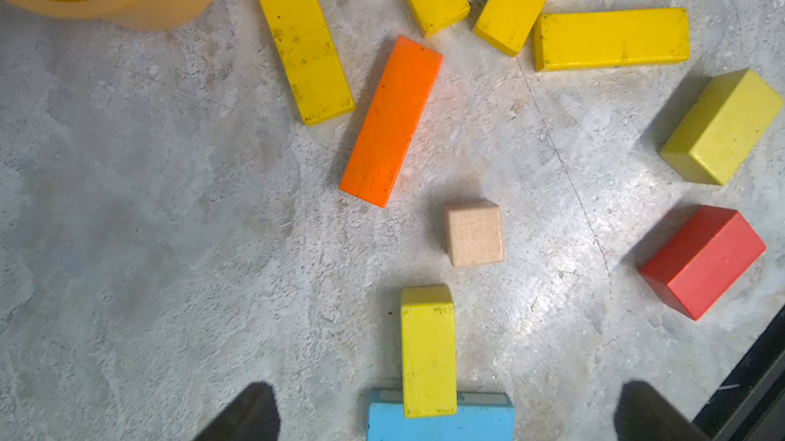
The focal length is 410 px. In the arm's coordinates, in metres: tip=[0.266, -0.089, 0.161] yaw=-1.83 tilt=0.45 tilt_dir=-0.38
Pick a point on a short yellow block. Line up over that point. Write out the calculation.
Short yellow block: pixel (427, 303)
Going straight down, the gripper lands at: (432, 248)
Offset right in the picture ≈ -0.004 m
Offset up in the picture ≈ -0.022 m
Picture right, in the arm's axes = (cos(yaw), sin(yaw)) = (cos(-1.83), sin(-1.83)) = (-0.256, -0.967)
Picture up, in the arm's axes = (-sin(yaw), cos(yaw)) = (0.967, -0.256)
Move = offset right × picture right + offset up × picture up = -0.004 × (-0.256, -0.967) + (-0.022) × (0.967, -0.256) = (-0.020, 0.009) m
New position = tip + move = (0.266, -0.089) + (-0.020, 0.009) = (0.246, -0.080) m
Distance to move = √((-0.020)² + 0.009²) = 0.022 m
Lined up to begin with (within 0.02 m)? 0.022 ≥ 0.02, so no
